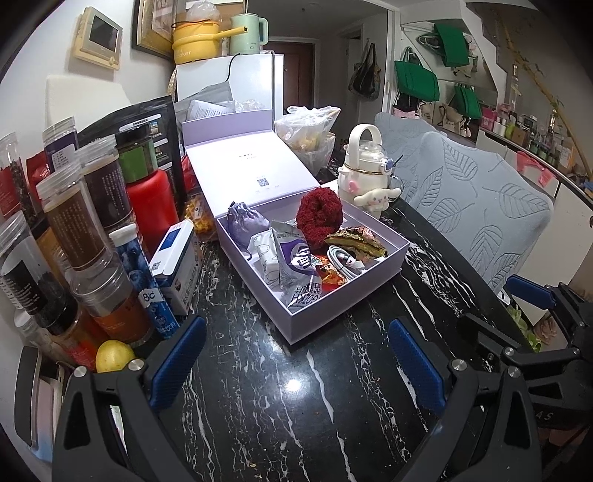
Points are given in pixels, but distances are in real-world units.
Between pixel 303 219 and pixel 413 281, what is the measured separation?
0.204 meters

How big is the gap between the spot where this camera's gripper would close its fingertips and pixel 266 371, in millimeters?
140

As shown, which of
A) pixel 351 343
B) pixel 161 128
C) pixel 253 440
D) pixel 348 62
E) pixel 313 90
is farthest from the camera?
pixel 313 90

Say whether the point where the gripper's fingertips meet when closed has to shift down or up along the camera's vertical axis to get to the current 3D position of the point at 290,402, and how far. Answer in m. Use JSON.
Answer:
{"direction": "down", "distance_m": 0.121}

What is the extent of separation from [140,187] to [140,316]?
17.0 centimetres

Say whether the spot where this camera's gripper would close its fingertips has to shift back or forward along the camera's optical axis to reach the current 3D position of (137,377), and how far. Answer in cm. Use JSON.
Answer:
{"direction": "back", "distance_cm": 7.5}

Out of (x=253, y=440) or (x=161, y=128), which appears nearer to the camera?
(x=253, y=440)

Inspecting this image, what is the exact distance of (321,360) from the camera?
0.237 m

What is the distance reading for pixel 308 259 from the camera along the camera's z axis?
264 mm

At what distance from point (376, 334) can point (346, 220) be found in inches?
8.70

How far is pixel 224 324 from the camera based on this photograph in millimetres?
271

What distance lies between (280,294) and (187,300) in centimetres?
12.9

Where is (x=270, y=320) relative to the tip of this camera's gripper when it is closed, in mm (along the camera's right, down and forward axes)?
(-31, 53, 148)

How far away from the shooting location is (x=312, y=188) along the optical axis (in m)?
0.442

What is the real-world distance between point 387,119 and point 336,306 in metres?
1.006

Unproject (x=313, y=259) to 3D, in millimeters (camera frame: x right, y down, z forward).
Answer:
(25, 11, 315)

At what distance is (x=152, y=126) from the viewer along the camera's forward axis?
0.312m

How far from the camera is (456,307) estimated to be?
0.286 metres

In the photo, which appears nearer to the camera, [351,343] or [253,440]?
[253,440]

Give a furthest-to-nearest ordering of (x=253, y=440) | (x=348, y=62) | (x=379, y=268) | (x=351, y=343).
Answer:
1. (x=348, y=62)
2. (x=379, y=268)
3. (x=351, y=343)
4. (x=253, y=440)

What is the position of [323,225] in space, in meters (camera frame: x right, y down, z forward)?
(0.044, -0.041, 0.356)

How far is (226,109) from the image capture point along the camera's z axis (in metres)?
0.512

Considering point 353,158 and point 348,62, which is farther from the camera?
point 348,62

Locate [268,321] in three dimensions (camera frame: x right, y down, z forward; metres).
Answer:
(-0.034, 0.089, 0.277)

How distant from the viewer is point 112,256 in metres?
0.190

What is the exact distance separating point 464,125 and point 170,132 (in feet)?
8.911

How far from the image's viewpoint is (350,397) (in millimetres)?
200
